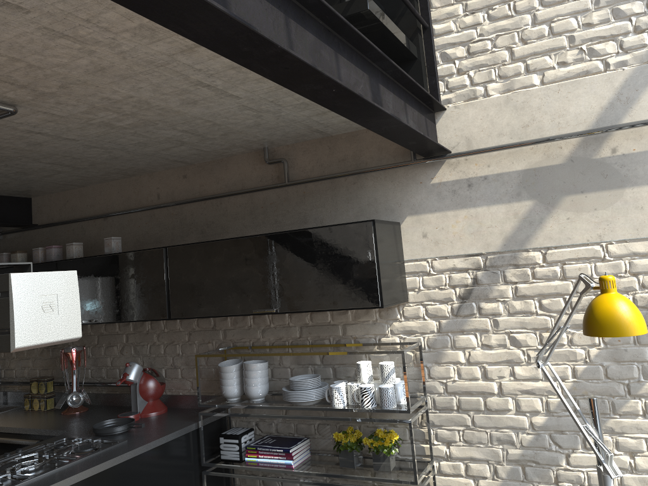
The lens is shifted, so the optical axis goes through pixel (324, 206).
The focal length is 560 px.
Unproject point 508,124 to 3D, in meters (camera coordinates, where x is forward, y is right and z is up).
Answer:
(2.79, 0.92, 0.41)

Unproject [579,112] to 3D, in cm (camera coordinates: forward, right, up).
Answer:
(265, 121, 45)

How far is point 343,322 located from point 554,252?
3.84 ft

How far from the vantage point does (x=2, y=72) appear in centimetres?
192

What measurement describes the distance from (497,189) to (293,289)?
1138mm

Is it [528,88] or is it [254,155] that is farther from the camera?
[254,155]

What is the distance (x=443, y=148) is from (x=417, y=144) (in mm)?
206

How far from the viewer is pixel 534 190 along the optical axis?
107 inches

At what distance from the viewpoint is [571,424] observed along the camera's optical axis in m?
2.58

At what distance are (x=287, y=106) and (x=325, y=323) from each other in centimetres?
128

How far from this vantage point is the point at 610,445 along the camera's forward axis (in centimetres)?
250

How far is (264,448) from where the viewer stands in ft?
9.83

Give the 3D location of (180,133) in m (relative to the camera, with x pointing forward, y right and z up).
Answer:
(2.90, -0.74, 0.38)

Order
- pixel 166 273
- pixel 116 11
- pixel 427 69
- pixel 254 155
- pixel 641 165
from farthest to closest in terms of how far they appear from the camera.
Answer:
pixel 254 155 → pixel 166 273 → pixel 427 69 → pixel 641 165 → pixel 116 11

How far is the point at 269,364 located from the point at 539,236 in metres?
1.67

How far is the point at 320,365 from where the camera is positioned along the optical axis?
3.14 metres

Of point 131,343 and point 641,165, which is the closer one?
point 641,165

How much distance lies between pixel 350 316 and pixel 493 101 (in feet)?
4.50

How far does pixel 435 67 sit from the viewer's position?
2.93 m

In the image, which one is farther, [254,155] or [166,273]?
[254,155]

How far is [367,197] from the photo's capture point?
310 centimetres

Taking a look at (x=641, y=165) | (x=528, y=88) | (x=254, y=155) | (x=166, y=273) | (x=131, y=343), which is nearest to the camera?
(x=641, y=165)

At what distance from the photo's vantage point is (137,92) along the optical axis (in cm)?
223
